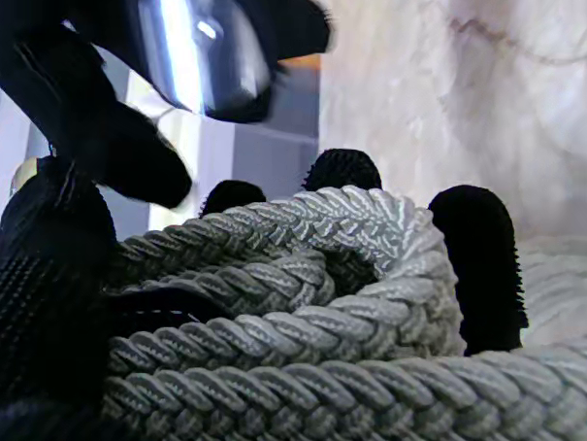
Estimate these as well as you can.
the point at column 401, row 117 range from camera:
373mm
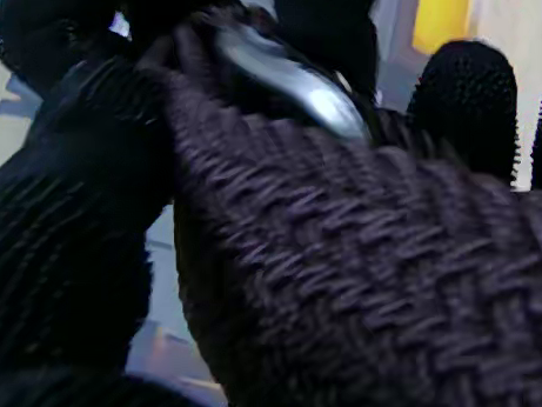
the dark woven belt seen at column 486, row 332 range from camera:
55mm
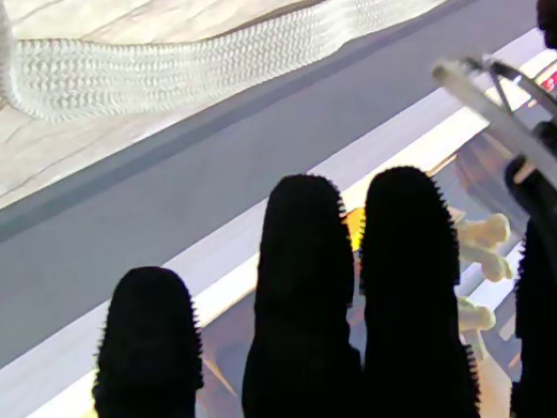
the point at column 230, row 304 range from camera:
431mm
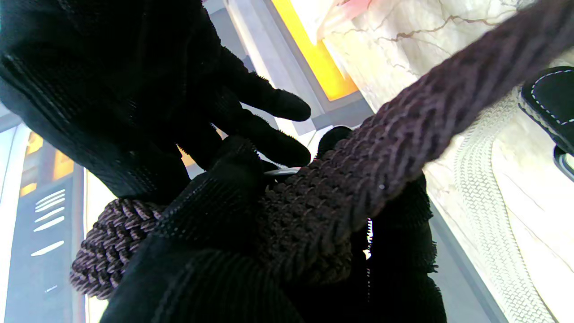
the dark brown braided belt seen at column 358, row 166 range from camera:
71mm
